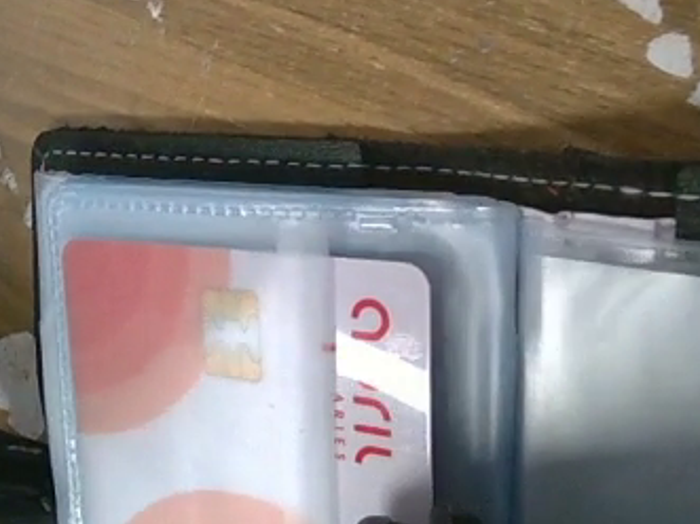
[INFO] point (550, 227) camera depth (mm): 88
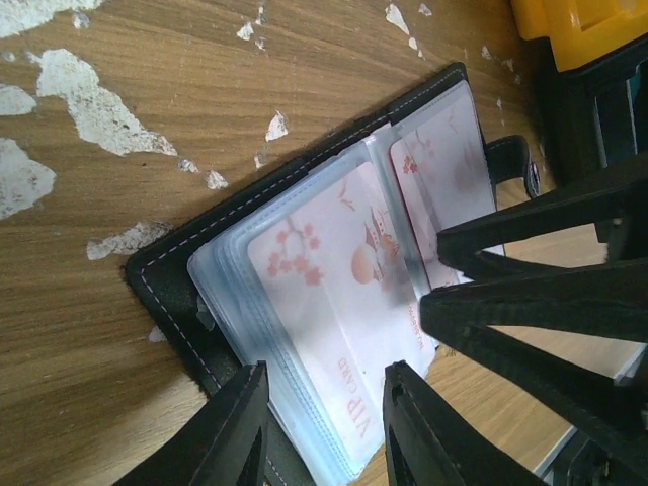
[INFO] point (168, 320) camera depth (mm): 96
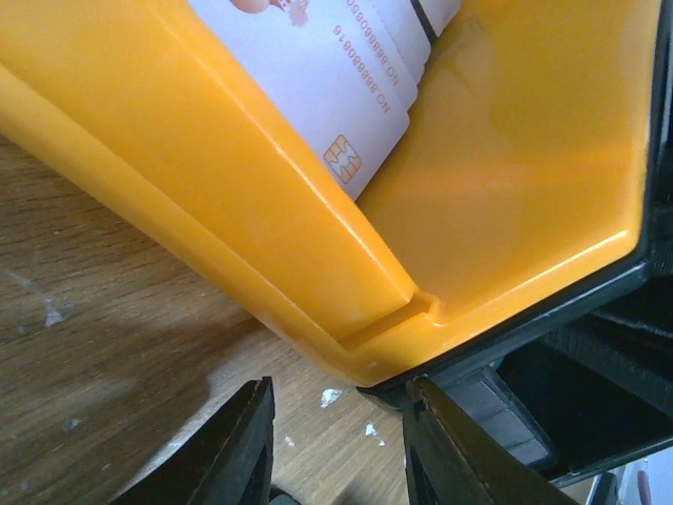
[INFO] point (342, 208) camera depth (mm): 67
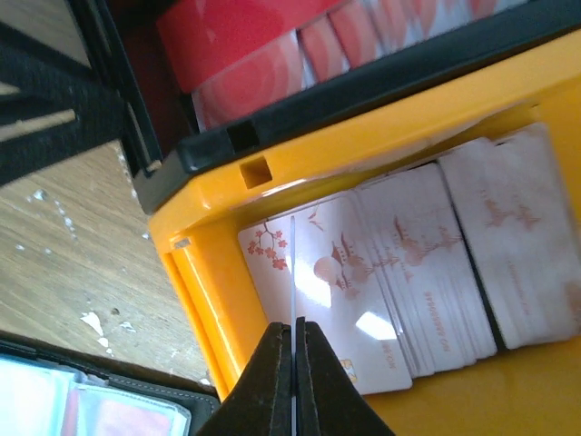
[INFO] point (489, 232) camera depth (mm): 143
